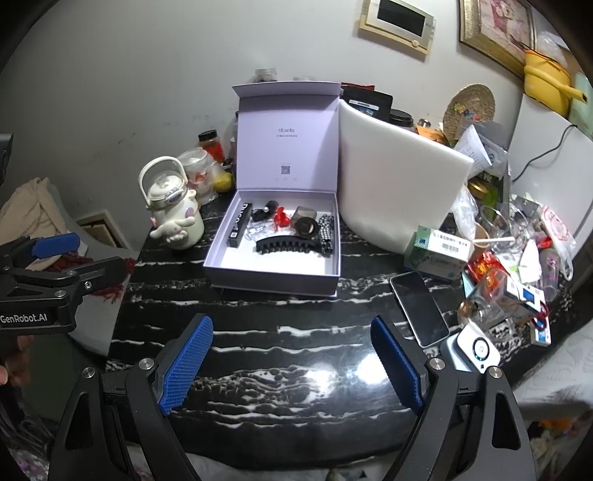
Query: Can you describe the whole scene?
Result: A black marble-patterned table holds a box of small accessories, a white character-shaped container with a handle, a phone and a cluttered pile of household items on the right. Black gripper jaws with blue pads reach in from the bottom, and another gripper is visible at the left. A pale wall with a mounted panel and a framed picture is behind the table.
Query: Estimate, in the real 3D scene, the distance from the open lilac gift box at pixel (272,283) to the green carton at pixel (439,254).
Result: The direct distance between the open lilac gift box at pixel (272,283) and the green carton at pixel (439,254) works out to 0.296 m.
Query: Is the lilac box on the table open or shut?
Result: The lilac box is open, with its lid standing up at the back.
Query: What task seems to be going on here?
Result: Possibly sorting or packing small accessories
